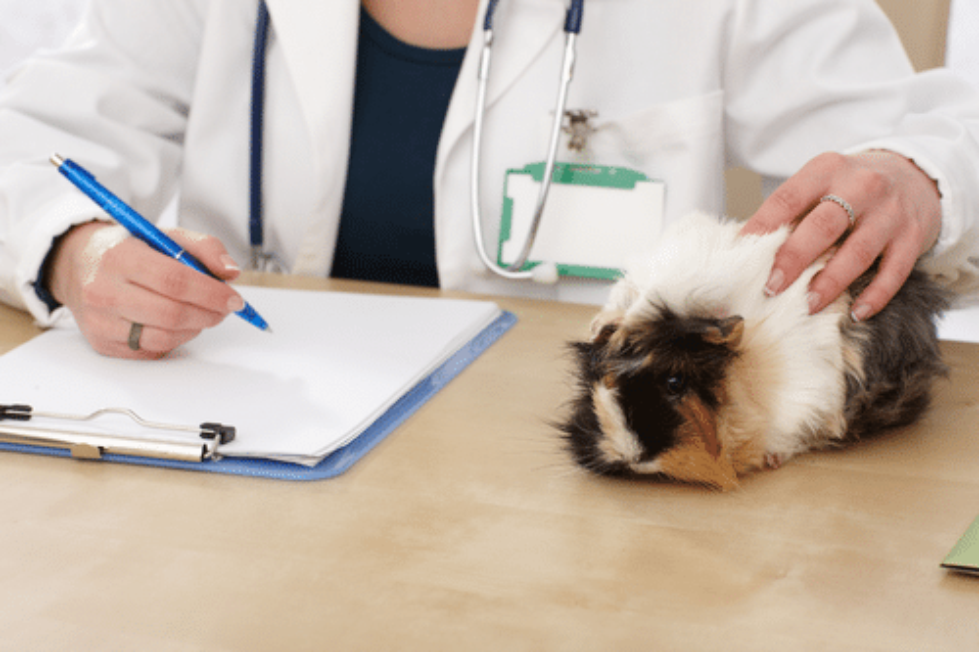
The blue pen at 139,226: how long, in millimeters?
~130 millimeters
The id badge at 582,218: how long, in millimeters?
~97 millimeters
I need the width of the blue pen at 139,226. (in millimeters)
~9 millimeters
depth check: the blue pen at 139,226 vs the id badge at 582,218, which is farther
the id badge
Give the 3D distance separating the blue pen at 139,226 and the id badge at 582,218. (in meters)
~0.273 meters
